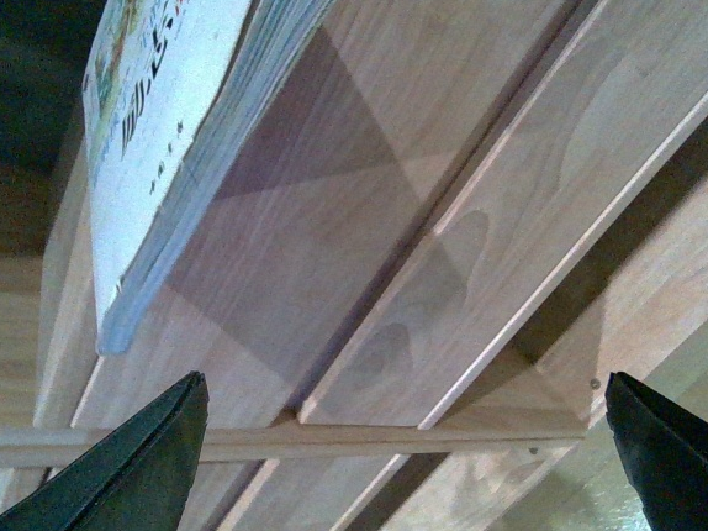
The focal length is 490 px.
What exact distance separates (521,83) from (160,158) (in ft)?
0.651

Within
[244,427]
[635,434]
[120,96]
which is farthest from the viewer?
[244,427]

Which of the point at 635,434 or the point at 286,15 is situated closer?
the point at 635,434

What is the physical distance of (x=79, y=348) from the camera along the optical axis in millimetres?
252

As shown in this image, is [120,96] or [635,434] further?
[120,96]

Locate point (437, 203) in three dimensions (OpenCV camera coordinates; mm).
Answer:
(49, -37, 292)

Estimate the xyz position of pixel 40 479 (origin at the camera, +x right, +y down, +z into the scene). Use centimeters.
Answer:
(-19.3, 13.2, 29.9)

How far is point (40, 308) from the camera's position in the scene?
13.45 inches

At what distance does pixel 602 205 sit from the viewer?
36.1 cm

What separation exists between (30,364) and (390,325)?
0.231m

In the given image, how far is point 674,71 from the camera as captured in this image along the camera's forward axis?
1.000ft

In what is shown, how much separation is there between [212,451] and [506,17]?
1.064ft

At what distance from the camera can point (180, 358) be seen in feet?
0.914

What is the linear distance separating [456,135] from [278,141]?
0.329 ft

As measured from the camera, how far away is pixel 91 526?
6.4 cm

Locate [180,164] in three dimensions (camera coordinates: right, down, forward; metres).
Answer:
(-0.046, -0.027, 0.132)

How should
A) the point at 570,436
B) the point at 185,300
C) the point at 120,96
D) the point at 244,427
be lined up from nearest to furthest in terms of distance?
1. the point at 120,96
2. the point at 185,300
3. the point at 244,427
4. the point at 570,436

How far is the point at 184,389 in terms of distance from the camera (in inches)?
3.57

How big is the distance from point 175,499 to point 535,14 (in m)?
0.255

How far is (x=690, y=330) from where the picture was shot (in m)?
0.595

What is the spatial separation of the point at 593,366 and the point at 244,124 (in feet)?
2.231

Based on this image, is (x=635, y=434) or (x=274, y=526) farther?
(x=274, y=526)

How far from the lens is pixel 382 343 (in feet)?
1.173
